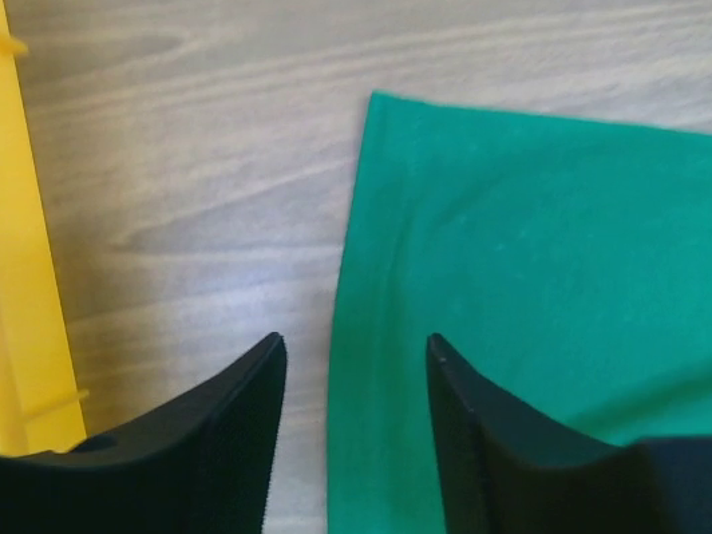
1. I'd like the distance from the camera to the point at x=205, y=333. Use centimetres. Roughly is fine. Answer in JSON.
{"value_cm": 20}
2. Now find how far the point at x=676, y=106 is from the point at x=131, y=218. Use centimetres. Roughly is fine. Answer in JSON.
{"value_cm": 21}
3. How far does the point at x=131, y=218 lie from the point of view of this shot, in centimetres? Roughly is fine. Answer in JSON.
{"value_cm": 20}
